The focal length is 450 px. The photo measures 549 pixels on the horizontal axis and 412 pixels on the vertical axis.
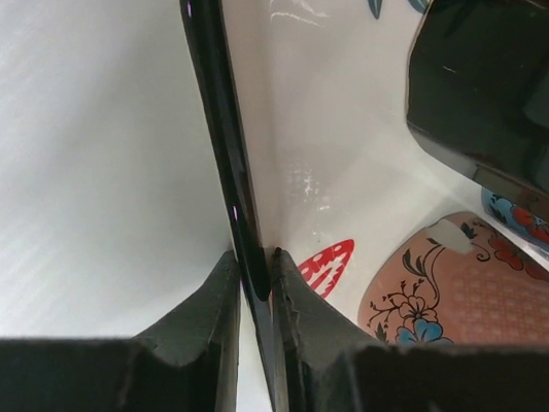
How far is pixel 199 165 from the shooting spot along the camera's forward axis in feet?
0.373

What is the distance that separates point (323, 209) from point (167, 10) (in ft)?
0.269

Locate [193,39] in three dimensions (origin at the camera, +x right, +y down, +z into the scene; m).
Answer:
(-0.017, -0.035, 0.094)

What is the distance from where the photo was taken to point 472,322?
16.4 centimetres

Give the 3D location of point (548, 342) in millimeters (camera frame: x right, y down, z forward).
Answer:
(92, 46, 151)

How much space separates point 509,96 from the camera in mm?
127

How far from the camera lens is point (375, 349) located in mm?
34

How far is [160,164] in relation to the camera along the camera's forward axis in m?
0.109

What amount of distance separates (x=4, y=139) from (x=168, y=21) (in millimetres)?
41

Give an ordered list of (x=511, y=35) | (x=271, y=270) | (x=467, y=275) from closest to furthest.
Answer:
1. (x=511, y=35)
2. (x=271, y=270)
3. (x=467, y=275)

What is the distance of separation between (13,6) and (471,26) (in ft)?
0.374

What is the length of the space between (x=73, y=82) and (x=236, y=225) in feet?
0.194

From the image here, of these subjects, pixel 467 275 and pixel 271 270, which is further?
pixel 467 275

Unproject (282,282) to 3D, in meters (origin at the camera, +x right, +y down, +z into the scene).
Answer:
(0.002, 0.019, 0.111)

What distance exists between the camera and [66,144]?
0.095 metres

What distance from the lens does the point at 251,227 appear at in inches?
5.23

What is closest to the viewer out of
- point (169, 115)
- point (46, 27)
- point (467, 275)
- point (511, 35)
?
point (46, 27)

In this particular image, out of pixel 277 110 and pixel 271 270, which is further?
pixel 271 270

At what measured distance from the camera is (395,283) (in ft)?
0.606

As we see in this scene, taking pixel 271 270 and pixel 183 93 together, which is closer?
pixel 183 93

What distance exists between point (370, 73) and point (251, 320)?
0.089 meters

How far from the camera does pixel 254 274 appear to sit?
0.140 meters

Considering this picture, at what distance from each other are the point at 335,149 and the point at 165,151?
5.4 cm
